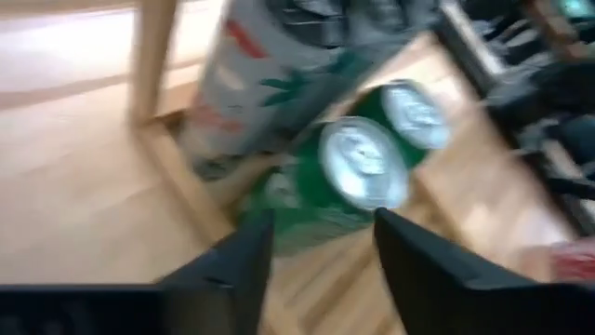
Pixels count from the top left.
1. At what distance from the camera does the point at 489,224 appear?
41.8 cm
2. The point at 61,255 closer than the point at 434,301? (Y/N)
N
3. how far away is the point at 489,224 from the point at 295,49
41.6 cm
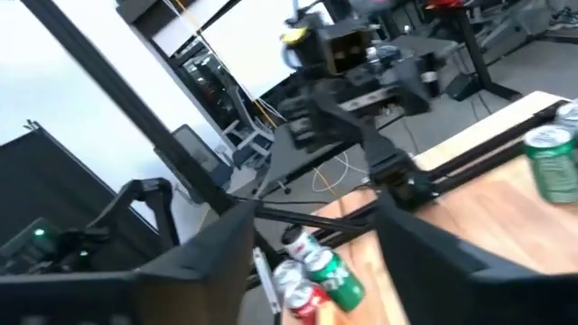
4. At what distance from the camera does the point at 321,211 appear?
86.9 cm
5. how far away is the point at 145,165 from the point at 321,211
249.6 cm
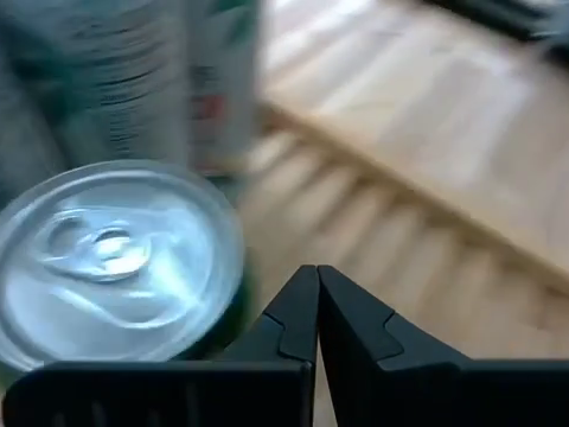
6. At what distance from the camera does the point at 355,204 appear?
26.8 cm
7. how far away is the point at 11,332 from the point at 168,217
4.1 cm
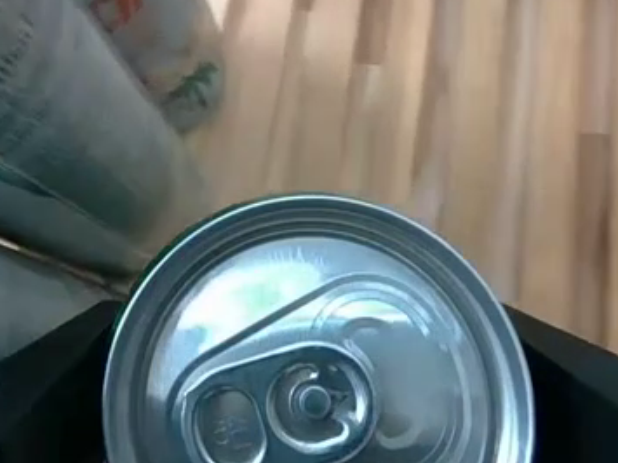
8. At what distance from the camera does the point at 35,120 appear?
9.2 cm
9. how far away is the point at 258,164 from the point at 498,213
8.8 cm
